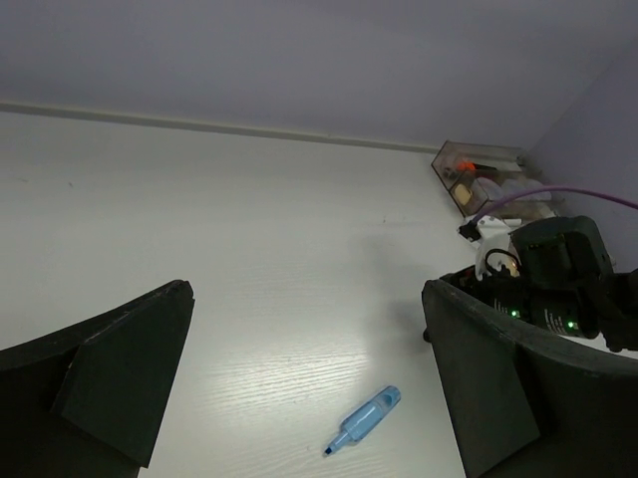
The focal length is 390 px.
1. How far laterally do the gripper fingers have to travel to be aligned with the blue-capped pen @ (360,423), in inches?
That's 1.9 in right.
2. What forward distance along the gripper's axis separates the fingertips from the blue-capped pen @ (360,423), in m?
Looks like 0.034 m.
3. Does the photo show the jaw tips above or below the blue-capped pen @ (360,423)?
The jaw tips appear above the blue-capped pen @ (360,423) in the photo.
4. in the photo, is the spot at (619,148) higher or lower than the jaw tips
In the photo, the spot at (619,148) appears higher than the jaw tips.
